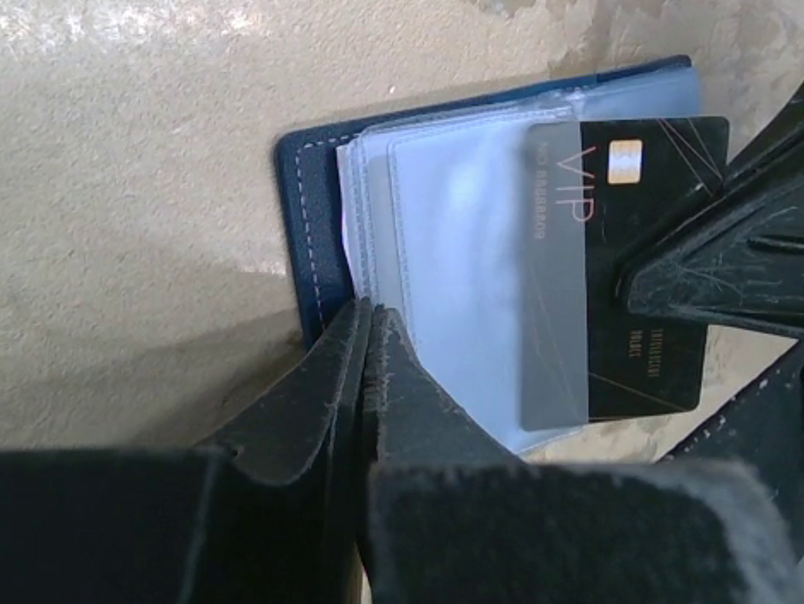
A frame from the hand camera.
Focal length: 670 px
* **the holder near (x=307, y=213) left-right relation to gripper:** Left.
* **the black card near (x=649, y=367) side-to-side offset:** Right by 0.075 m.
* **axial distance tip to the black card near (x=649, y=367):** 0.008 m.
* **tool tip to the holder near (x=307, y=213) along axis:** 0.012 m.
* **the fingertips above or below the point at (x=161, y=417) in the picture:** Above.
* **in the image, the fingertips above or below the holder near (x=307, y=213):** Below.
